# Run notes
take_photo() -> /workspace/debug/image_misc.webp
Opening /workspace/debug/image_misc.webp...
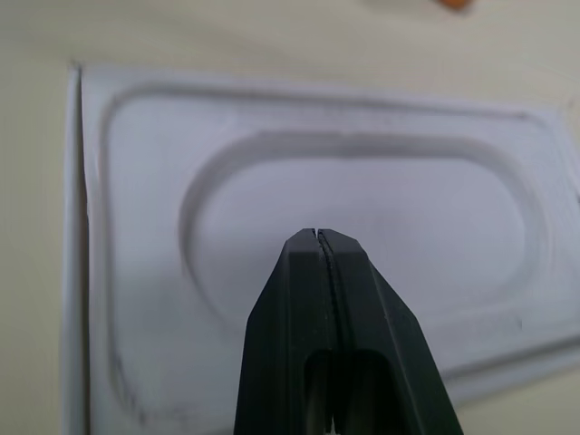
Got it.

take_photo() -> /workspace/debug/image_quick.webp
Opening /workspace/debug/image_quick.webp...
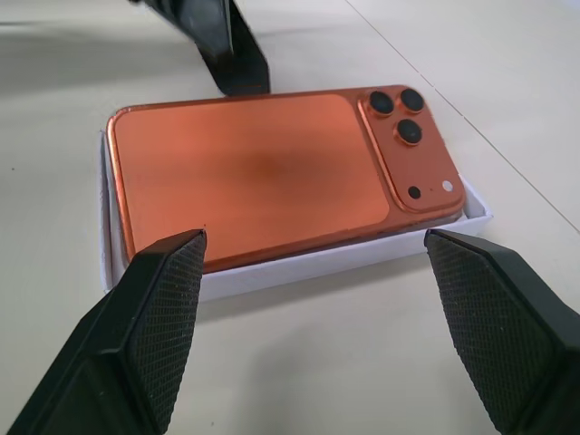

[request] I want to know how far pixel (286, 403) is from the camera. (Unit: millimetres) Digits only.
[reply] 123
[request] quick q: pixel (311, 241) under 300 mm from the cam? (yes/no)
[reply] Yes.
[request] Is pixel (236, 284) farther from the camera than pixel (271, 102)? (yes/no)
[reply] No.
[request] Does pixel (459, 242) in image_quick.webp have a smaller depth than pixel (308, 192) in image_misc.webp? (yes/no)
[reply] Yes.
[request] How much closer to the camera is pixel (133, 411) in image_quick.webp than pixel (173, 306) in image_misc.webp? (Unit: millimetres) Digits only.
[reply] 25
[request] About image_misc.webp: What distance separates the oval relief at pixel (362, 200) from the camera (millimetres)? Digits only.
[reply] 117
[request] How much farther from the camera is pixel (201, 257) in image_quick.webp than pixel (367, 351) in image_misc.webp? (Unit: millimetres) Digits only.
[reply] 41
